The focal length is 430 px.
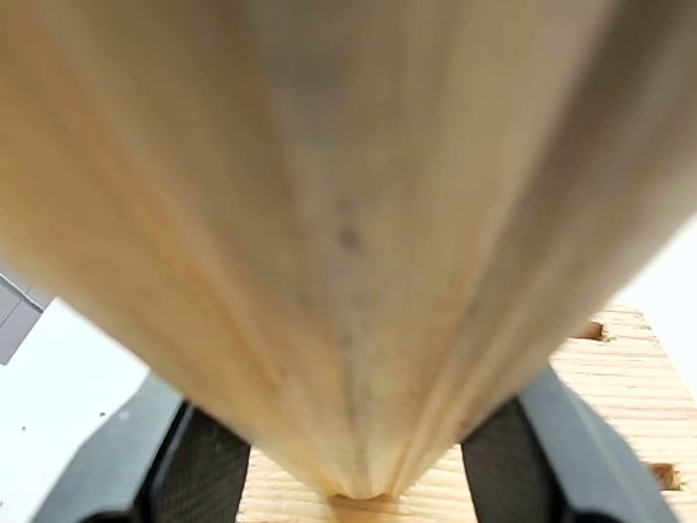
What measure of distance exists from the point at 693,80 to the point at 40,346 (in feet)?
0.908

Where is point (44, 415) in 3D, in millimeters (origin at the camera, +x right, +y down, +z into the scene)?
(-143, 73, 203)

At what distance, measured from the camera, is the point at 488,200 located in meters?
0.039

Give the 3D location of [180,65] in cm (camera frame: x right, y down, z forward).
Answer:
(-1.3, -1.6, 3.6)

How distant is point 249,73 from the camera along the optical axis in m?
0.037

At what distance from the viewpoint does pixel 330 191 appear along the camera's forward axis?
3.9cm

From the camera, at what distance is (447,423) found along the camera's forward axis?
6.8 centimetres

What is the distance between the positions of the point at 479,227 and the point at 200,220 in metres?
0.026

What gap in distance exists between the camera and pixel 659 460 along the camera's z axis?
0.124m

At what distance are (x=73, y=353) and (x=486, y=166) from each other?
25.2cm

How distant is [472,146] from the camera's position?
0.121 feet

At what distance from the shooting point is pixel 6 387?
8.31 inches

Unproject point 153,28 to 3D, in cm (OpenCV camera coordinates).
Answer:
(-1.5, -1.8, 3.6)

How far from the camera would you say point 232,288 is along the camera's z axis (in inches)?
1.78

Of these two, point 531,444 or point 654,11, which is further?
point 531,444

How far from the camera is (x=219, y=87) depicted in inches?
1.46
